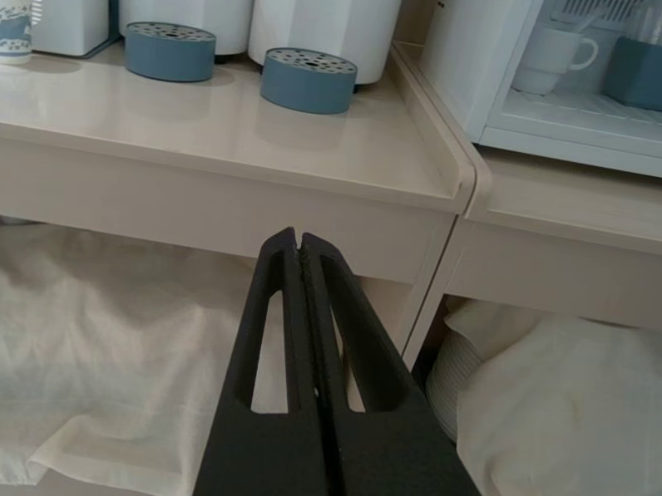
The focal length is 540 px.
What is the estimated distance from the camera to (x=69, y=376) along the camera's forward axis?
2.490 feet

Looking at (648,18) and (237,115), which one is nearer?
(237,115)

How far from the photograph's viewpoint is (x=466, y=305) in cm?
82.7

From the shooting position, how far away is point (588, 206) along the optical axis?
0.599m

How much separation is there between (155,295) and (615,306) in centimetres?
56.7

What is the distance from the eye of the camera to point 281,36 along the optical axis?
2.480ft

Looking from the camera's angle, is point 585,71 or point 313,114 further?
point 585,71

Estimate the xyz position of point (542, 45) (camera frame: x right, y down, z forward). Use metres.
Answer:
(0.248, -0.242, 0.702)

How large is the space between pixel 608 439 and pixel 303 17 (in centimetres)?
72.8

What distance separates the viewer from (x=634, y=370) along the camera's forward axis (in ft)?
2.598

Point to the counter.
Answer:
(93, 125)

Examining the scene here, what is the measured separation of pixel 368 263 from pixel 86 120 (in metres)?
0.321

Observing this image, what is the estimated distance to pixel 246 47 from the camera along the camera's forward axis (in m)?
0.836

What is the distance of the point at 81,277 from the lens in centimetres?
74.2

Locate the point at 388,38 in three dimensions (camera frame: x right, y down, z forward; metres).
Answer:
(0.077, -0.296, 0.800)

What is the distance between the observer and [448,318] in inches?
32.99

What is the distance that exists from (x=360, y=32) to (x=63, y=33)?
0.393m

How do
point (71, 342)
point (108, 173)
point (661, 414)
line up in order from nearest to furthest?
point (108, 173) → point (71, 342) → point (661, 414)
